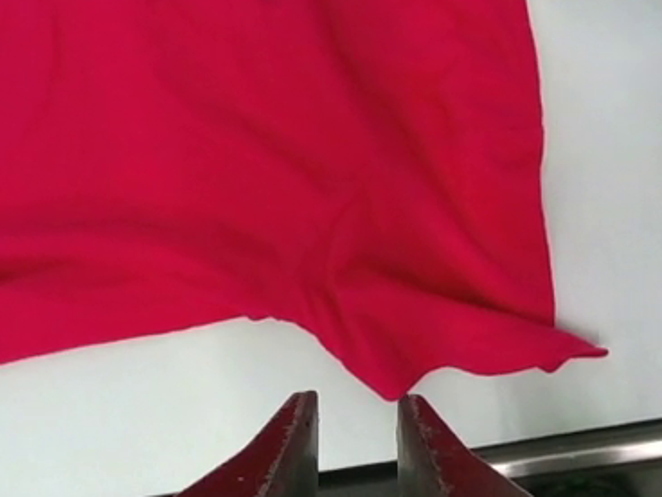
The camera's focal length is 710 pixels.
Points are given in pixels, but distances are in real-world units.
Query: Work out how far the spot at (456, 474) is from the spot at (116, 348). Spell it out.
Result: three hundred seventy-five millimetres
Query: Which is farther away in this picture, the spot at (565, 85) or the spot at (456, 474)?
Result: the spot at (565, 85)
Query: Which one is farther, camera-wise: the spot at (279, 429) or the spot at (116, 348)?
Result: the spot at (116, 348)
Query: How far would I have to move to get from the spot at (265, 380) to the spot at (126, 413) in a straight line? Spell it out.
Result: ninety-eight millimetres
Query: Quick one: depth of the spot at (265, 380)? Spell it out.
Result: four hundred twelve millimetres
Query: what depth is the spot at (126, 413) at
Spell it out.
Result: four hundred forty millimetres
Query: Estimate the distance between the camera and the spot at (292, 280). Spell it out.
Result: three hundred ninety-two millimetres
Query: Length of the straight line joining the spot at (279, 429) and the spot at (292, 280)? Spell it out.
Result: two hundred seventy-six millimetres
